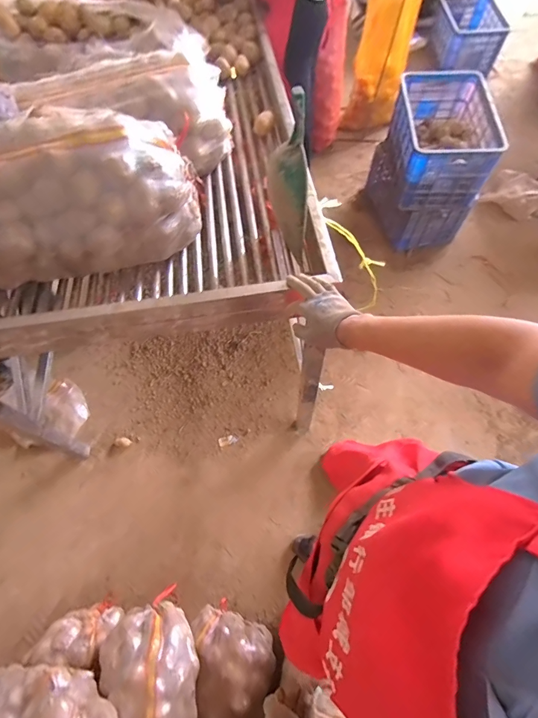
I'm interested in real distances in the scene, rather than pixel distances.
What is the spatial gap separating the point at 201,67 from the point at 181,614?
152.5 centimetres

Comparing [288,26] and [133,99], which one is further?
[288,26]

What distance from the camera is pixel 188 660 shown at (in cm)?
99.2

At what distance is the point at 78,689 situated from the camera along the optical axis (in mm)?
885

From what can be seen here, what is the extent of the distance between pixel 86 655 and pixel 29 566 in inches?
16.14

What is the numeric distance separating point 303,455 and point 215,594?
0.586 metres

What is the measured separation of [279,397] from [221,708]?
3.291ft

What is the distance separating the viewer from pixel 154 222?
0.705m

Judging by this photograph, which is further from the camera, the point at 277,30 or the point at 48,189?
the point at 277,30

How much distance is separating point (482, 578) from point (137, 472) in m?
1.424

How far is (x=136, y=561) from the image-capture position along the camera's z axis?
129.5cm

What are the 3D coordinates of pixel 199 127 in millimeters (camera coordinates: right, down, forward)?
(-166, -553, 850)

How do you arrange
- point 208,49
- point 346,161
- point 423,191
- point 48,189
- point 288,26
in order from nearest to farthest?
point 48,189 < point 208,49 < point 288,26 < point 423,191 < point 346,161

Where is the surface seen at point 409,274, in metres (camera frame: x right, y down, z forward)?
(0.726, -0.437, 1.840)

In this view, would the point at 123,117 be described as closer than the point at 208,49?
Yes

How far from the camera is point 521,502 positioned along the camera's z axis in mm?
249

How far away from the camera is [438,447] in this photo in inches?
59.67

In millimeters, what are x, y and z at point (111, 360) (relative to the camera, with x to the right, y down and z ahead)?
(-717, 7, 1628)

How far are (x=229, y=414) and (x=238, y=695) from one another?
89.5cm

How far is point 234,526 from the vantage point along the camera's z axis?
1360 millimetres

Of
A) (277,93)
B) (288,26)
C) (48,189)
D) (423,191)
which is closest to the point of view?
(48,189)

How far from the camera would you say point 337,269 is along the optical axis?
2.303ft

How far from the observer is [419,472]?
499 millimetres
